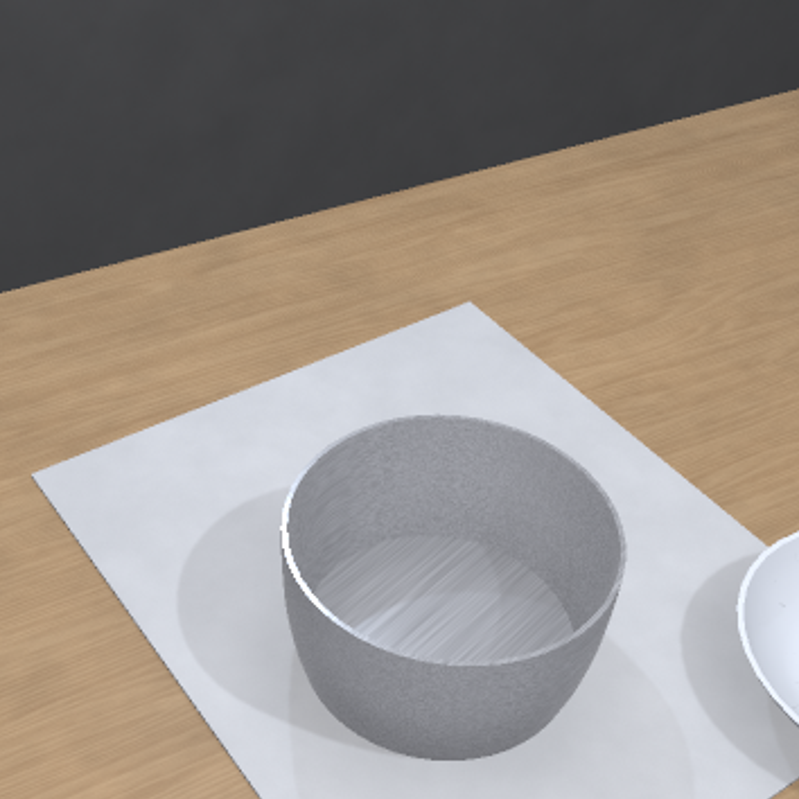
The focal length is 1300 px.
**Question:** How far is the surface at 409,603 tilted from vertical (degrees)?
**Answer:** 90 deg.

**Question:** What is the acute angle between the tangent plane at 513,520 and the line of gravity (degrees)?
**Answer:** 9 deg.

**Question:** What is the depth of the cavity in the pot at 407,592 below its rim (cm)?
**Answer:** 7.8 cm.

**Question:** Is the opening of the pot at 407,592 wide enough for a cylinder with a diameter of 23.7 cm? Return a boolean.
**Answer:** False

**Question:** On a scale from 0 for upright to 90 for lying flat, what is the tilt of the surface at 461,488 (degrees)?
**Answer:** 7 deg.

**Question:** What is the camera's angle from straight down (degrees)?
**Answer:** 50 deg.

